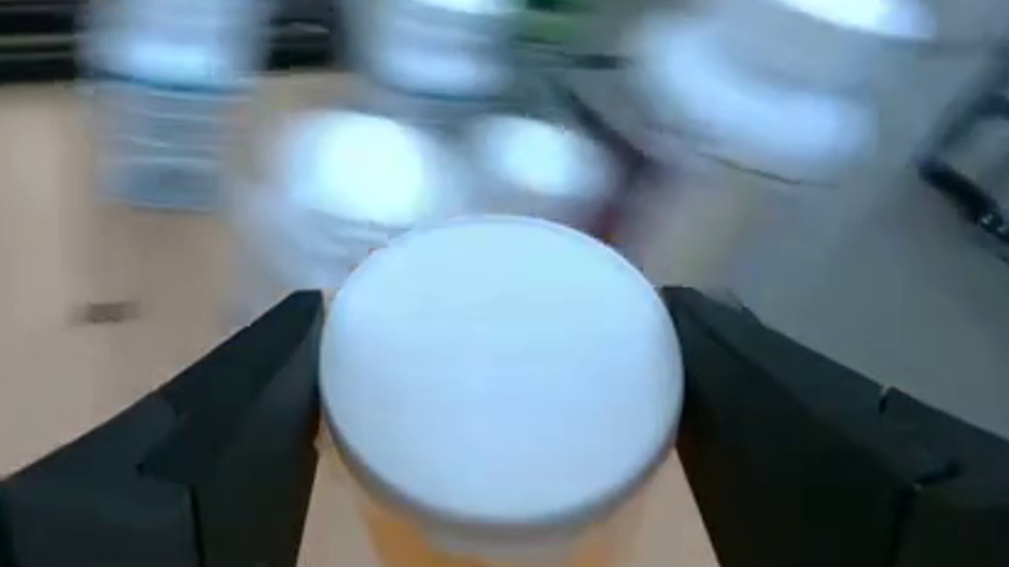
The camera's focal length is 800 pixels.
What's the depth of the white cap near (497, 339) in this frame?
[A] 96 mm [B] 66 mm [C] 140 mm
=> [A]
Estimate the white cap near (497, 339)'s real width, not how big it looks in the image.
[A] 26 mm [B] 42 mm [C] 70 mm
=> [B]
